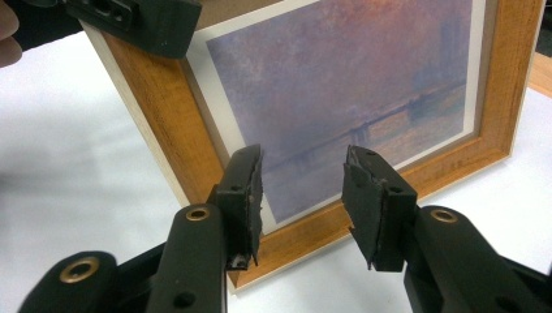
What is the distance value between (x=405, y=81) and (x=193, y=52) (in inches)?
5.09

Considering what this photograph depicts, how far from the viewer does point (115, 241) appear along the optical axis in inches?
8.88

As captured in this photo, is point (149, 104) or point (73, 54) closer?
point (149, 104)

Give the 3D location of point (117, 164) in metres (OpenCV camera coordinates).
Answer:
(-0.152, 0.009, 0.271)

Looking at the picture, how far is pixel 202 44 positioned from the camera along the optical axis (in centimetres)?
10.2

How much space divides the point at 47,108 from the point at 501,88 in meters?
0.44

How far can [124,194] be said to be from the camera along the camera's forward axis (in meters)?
0.25

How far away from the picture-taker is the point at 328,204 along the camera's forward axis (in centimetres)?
19.5

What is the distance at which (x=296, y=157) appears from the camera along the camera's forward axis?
0.17 meters

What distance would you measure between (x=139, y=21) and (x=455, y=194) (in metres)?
0.24

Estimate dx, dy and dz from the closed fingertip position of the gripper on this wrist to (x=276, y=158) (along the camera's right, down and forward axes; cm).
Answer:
(-0.8, -0.5, 5.1)

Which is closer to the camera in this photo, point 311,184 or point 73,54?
point 311,184

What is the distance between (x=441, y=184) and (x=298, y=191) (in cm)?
11.9

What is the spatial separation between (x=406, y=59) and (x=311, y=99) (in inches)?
2.49

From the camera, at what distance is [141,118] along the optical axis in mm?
103

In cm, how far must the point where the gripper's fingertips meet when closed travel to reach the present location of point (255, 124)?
4.6

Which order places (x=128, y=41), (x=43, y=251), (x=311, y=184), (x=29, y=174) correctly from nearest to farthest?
(x=128, y=41), (x=311, y=184), (x=43, y=251), (x=29, y=174)

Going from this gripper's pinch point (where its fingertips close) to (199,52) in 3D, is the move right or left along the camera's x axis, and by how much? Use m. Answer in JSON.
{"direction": "left", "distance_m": 0.037}

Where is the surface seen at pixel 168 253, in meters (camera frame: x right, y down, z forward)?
(-0.022, 0.020, 0.059)

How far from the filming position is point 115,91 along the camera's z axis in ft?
1.10

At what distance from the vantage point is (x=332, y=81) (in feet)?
0.50

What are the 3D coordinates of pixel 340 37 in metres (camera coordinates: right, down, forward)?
(0.032, -0.058, 0.138)

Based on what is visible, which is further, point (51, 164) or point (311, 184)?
point (51, 164)

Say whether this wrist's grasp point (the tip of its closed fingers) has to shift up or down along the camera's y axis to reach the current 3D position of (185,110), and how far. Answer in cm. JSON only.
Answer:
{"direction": "up", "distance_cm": 2.5}

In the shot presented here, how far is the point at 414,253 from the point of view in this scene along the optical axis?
0.07 m

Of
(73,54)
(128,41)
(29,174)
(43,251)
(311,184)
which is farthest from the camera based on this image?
(73,54)
